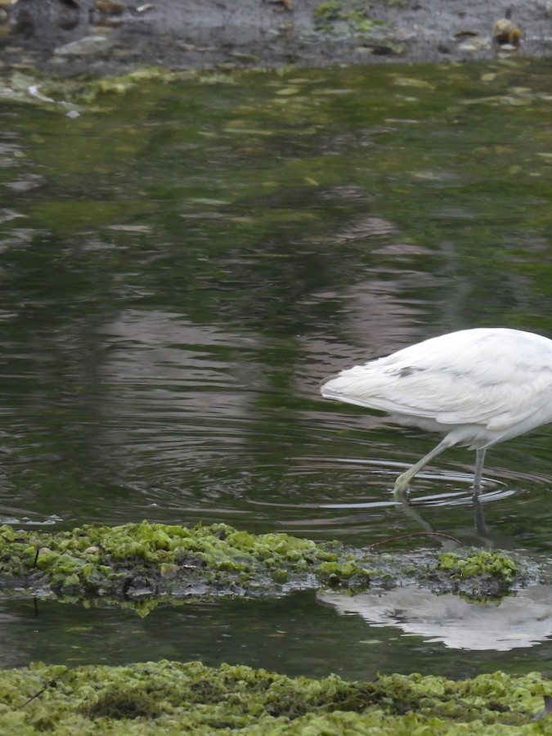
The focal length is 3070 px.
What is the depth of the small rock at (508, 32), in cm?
2906.2
